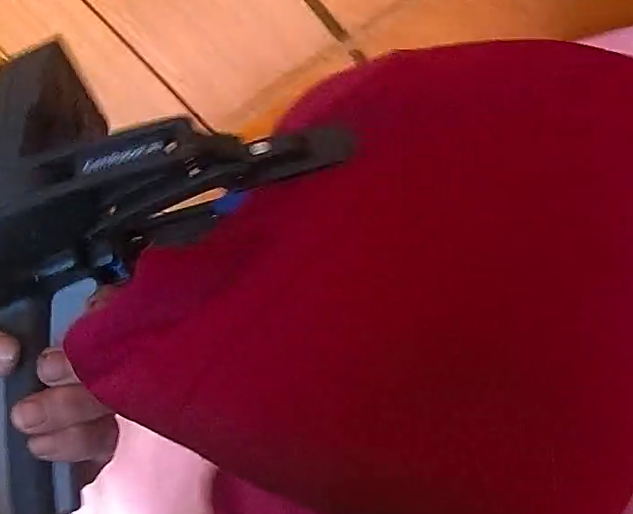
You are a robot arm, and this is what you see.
Is the spot at pixel column 341, row 133 in excess of 5 inches from the lens? Reply YES or NO.
YES
Guess how far the spot at pixel column 144, row 455 is from the lens. Report lengths in inches.
18.7 inches
The spot at pixel column 158, row 481 vs the spot at pixel column 84, row 115, which is nearer the lens?
The spot at pixel column 84, row 115
need distance the spot at pixel column 240, row 37 to the spot at pixel column 158, row 481
Report lengths in inches.
25.0 inches
